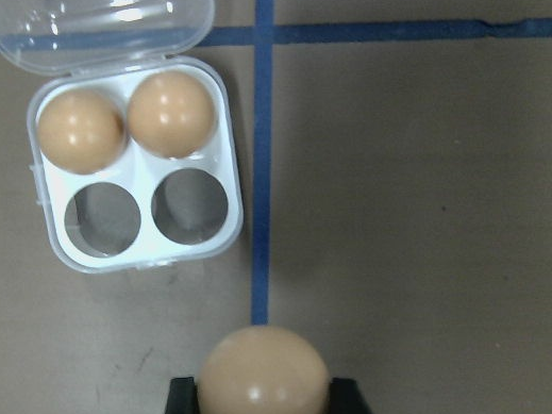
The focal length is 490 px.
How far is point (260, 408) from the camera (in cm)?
13.0
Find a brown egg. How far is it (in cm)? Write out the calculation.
Location: (264, 393)
Edge pixels: (198, 391), (327, 402)
Size in pixels = sqrt((327 - 198)**2 + (402 - 391)**2) = 129 px
Physical size ~ 3.7 cm
Depth = focal length * physical size / size in pixels = 490 * 3.7 / 129 = 14.1 cm
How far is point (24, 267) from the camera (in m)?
0.294
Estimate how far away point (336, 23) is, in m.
0.262
